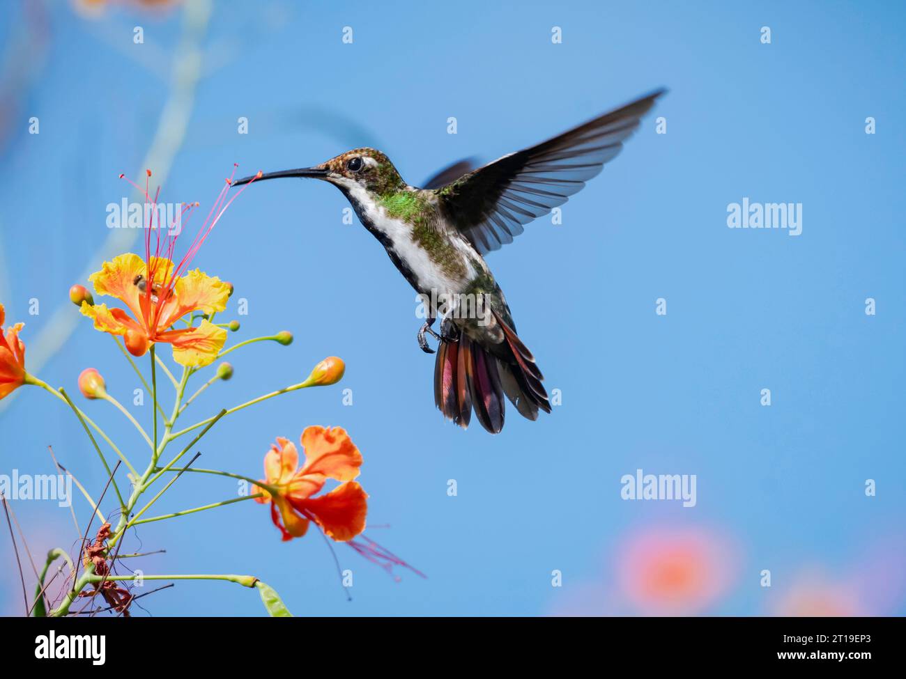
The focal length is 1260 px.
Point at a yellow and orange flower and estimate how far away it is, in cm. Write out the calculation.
Pixel: (159, 307)
Edges: (89, 280), (225, 332)
Apparent size = √((225 - 89)² + (332 - 280)²) = 146 px
Actual size ≈ 3.2 cm
Depth = focal length × actual size / apparent size = 1260 × 3.2 / 146 = 27.6 cm
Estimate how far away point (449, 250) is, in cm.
37.4
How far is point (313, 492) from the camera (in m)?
0.266
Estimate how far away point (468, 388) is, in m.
0.371
